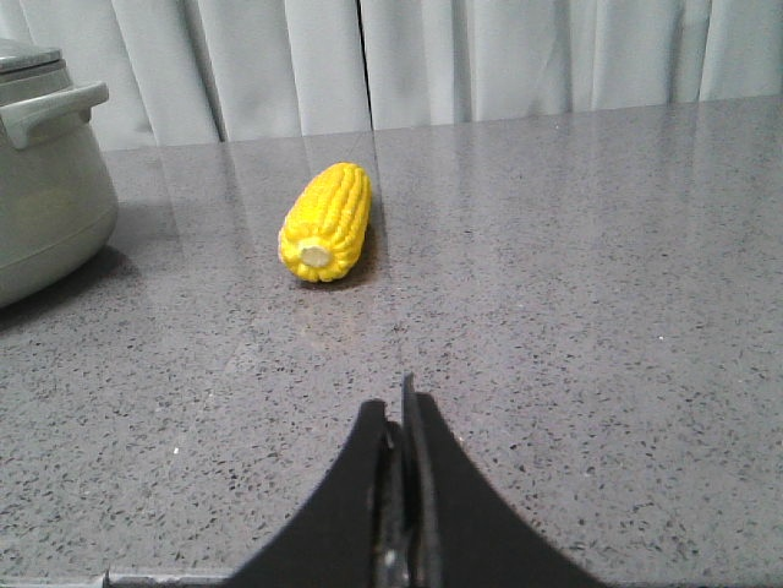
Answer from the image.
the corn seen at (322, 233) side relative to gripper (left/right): left
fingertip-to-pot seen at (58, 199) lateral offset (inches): left: 8
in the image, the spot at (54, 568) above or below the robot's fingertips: below
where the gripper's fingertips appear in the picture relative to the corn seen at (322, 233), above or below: below
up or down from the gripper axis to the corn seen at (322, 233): down
